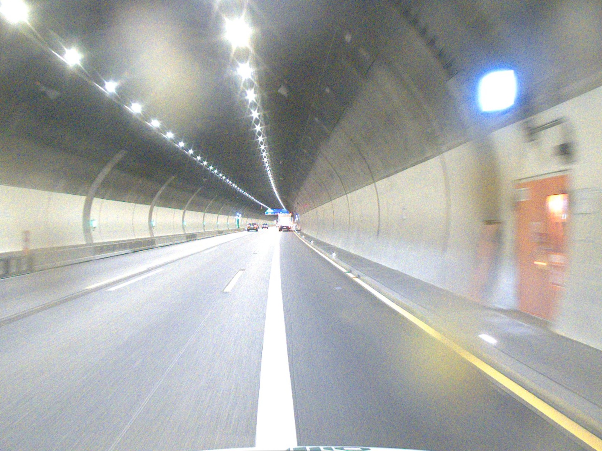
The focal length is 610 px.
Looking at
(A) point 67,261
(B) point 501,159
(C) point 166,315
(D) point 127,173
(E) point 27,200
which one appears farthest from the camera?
(D) point 127,173

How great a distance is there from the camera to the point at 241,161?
6887 centimetres

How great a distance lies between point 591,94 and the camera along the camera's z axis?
298 inches

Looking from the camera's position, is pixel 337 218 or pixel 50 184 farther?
pixel 337 218

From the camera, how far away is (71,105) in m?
27.4

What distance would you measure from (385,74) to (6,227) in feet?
68.7

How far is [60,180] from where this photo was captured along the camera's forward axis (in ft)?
111

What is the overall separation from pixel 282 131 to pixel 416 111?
76.7 ft

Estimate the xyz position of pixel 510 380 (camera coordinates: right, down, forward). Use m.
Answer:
(2.10, 1.48, 6.14)

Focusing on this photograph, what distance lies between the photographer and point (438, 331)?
29.3ft

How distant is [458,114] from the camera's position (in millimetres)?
12366

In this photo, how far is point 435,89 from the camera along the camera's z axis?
12.9 metres

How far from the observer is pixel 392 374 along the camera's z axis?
20.8ft

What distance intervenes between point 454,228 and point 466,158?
1866 millimetres

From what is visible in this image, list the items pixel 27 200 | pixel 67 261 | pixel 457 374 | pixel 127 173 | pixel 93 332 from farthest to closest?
1. pixel 127 173
2. pixel 27 200
3. pixel 67 261
4. pixel 93 332
5. pixel 457 374

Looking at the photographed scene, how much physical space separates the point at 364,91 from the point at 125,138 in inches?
945

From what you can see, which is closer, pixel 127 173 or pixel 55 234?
pixel 55 234

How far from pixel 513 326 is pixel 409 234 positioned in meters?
10.1

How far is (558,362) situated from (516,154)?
464 centimetres

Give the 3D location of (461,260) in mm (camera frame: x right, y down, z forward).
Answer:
(3421, 711, 13030)

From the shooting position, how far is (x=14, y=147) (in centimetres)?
2656

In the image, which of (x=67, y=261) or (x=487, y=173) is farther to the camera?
(x=67, y=261)

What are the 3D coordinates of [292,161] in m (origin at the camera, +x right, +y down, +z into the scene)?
(-0.75, -5.10, 50.86)
